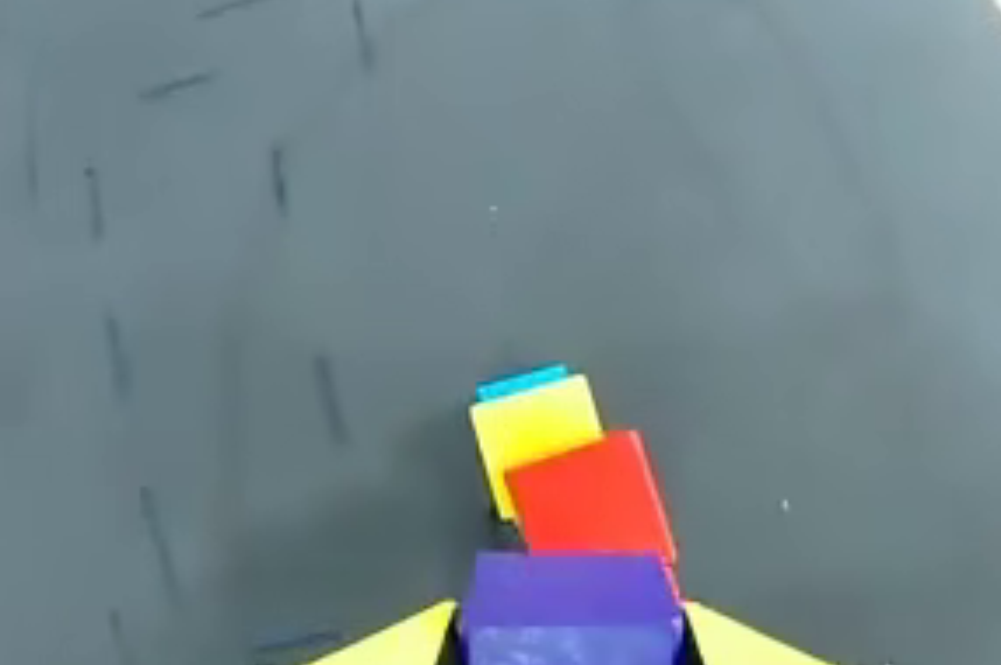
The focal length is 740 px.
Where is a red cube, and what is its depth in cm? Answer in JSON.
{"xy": [589, 495], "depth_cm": 15.4}
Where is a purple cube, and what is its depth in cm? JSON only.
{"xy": [568, 635], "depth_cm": 9.7}
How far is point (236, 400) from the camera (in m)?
0.260
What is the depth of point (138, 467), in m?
0.250
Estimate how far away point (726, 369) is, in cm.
28.4
